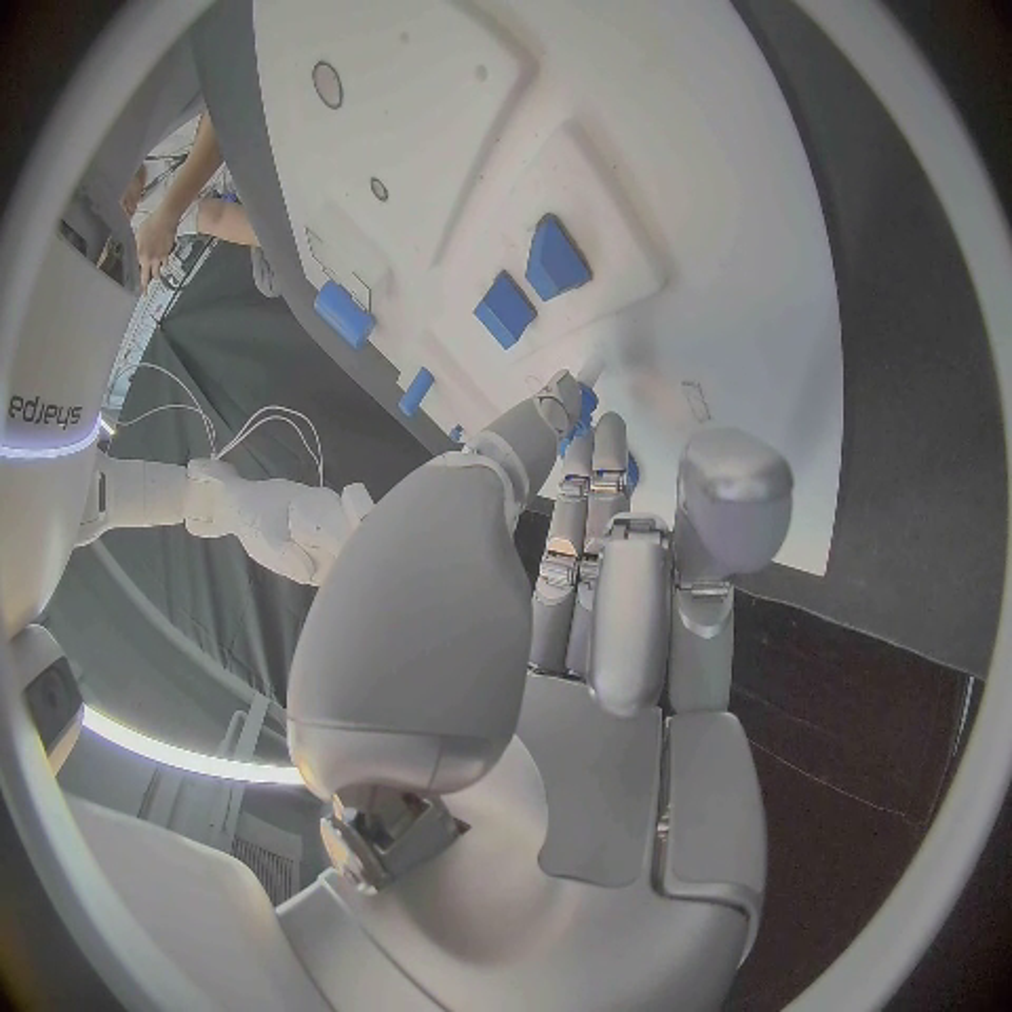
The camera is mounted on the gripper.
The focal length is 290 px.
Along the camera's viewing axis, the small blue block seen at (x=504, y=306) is 0.110 metres out.
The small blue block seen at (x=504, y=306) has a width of 0.021 metres.
